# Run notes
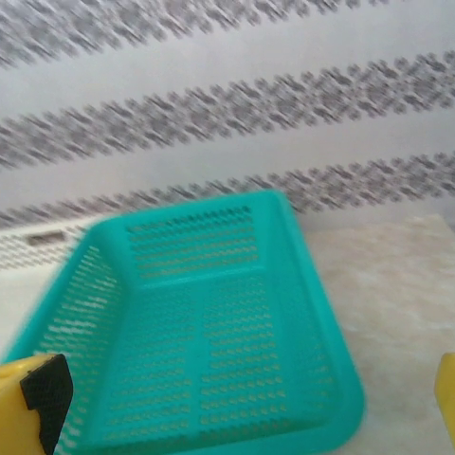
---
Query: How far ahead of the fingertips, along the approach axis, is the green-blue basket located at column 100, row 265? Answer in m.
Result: 0.329 metres.
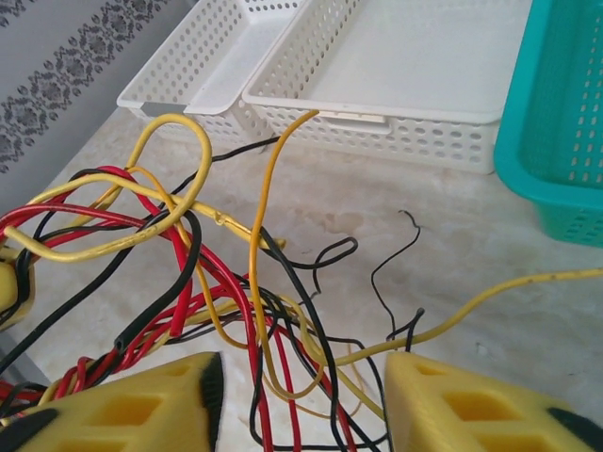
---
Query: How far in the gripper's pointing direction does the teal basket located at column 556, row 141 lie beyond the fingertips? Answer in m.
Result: 0.241 metres.
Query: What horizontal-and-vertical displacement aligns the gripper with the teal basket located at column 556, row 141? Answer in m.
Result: 0.215 metres right, 0.005 metres up.
